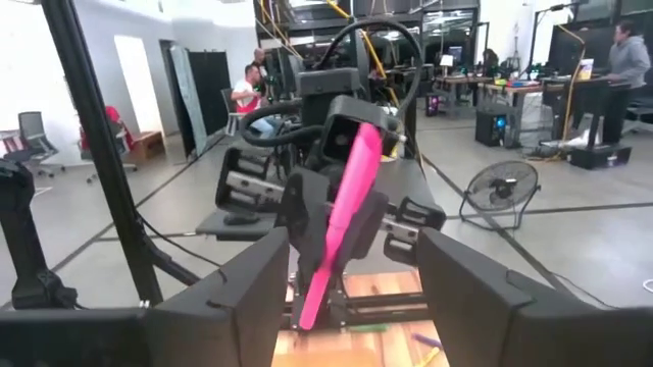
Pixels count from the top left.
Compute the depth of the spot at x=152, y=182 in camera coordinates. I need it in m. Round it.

4.4 m

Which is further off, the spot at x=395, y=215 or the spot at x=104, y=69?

The spot at x=104, y=69

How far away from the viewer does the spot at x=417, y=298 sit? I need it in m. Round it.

0.8 m

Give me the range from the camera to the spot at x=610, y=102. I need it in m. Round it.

3.8 m

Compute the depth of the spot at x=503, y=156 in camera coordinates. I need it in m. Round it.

4.4 m

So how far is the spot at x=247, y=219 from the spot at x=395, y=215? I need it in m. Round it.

0.9 m

